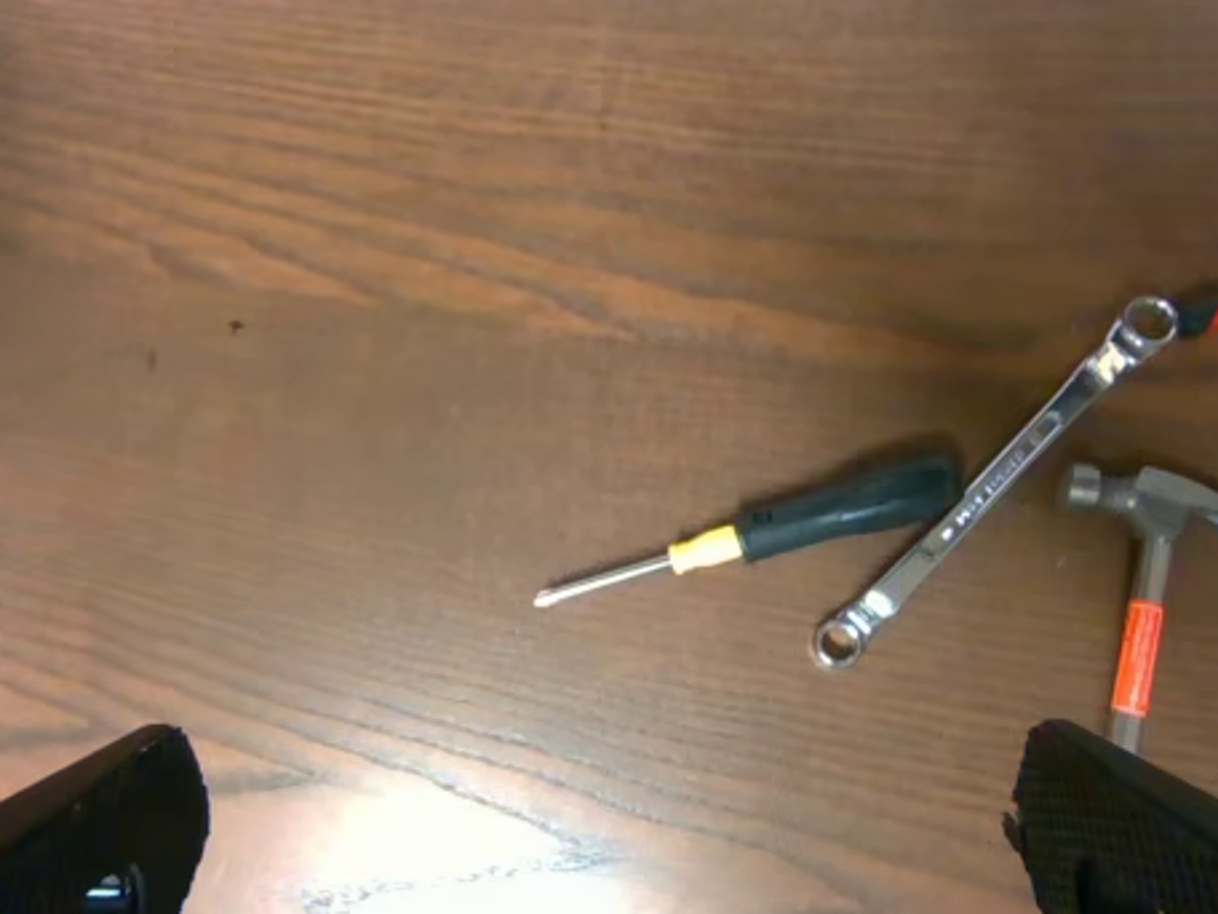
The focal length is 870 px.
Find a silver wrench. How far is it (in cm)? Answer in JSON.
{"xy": [1144, 330], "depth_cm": 29.0}
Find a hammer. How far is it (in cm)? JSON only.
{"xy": [1155, 498], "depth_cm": 27.7}
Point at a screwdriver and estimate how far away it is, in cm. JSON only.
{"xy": [901, 493], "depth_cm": 28.4}
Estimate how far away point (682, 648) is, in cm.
30.0
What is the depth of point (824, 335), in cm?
31.2
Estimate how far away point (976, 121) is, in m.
0.317
